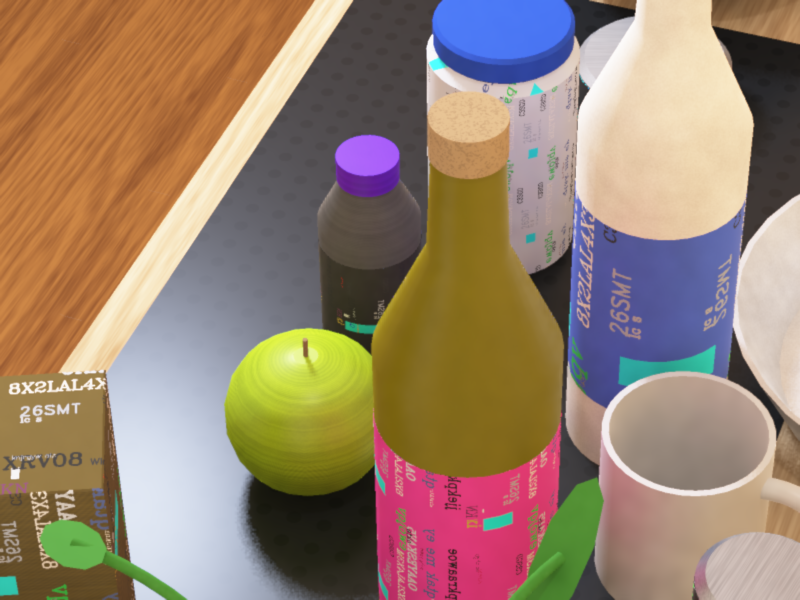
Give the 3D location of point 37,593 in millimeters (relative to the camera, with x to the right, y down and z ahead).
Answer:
(-146, 118, 1013)

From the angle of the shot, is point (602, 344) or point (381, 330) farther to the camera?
point (602, 344)

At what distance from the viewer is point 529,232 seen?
1.272 metres

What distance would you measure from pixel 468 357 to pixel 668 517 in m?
0.169

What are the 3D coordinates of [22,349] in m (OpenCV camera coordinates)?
(-0.336, 0.044, 2.236)

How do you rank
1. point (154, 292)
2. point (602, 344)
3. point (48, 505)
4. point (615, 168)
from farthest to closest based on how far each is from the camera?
point (154, 292), point (602, 344), point (615, 168), point (48, 505)

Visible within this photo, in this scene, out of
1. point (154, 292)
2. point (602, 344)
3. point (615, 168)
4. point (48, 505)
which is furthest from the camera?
point (154, 292)

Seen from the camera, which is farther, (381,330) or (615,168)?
(615,168)

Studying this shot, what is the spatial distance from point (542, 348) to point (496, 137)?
4.08 inches

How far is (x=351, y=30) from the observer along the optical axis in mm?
1457

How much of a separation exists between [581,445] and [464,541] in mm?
199

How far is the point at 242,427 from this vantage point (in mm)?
1152

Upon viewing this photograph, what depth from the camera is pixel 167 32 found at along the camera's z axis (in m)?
2.579

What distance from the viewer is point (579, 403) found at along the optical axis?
1.188 meters

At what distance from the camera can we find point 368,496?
46.73 inches

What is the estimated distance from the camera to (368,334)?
1.224 m

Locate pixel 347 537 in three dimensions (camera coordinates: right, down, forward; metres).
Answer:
(-0.024, 0.110, 1.168)

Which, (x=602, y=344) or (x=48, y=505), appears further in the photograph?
(x=602, y=344)

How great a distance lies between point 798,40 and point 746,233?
174mm

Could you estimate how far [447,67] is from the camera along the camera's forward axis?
122.2cm

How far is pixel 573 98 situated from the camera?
1.238 metres

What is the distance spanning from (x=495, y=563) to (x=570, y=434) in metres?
0.195

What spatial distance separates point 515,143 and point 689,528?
238 mm
